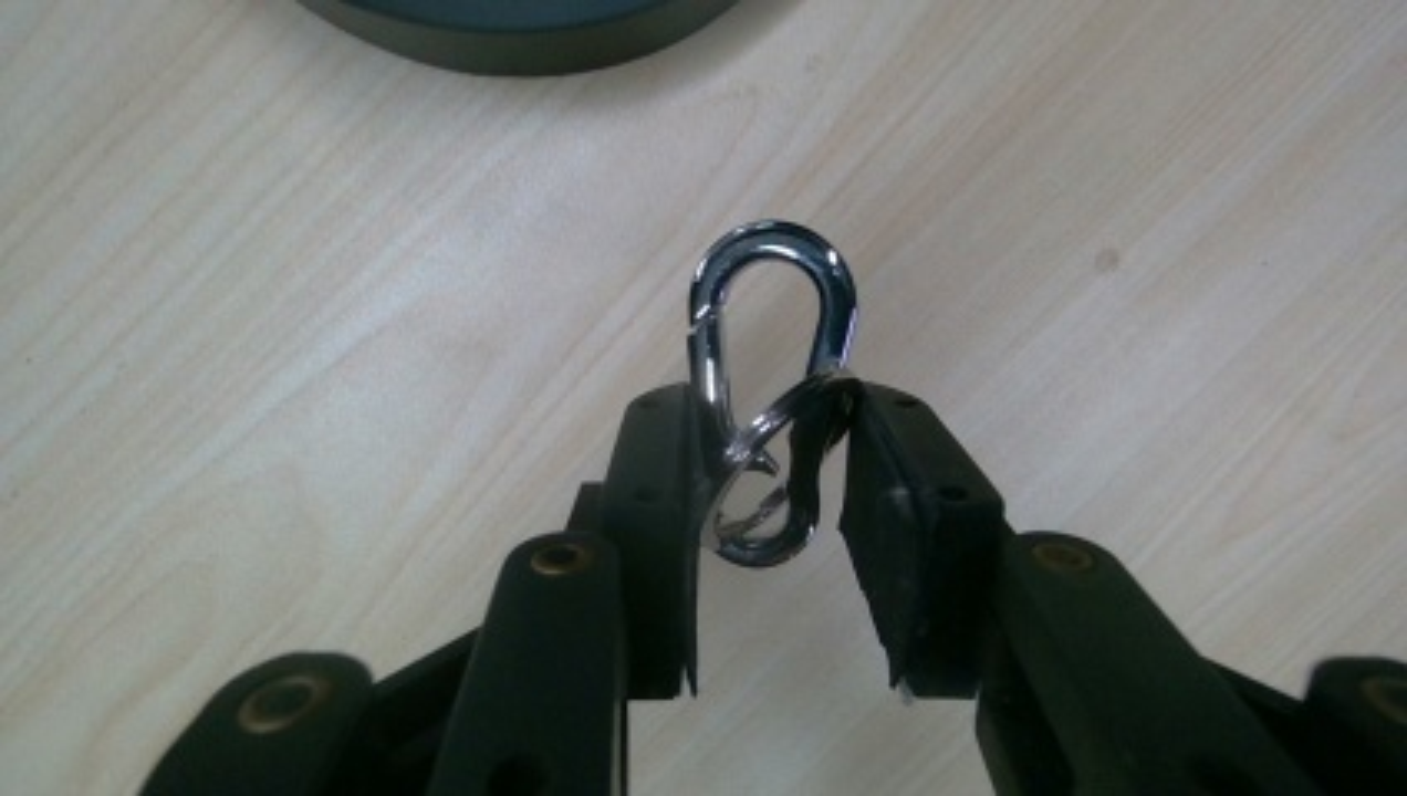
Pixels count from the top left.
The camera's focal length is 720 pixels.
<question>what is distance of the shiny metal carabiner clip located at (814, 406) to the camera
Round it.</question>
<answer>I'd say 4 in.</answer>
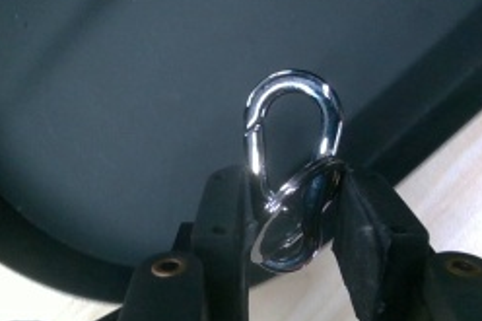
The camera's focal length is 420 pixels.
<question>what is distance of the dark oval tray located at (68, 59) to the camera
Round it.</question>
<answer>I'd say 6 in.</answer>
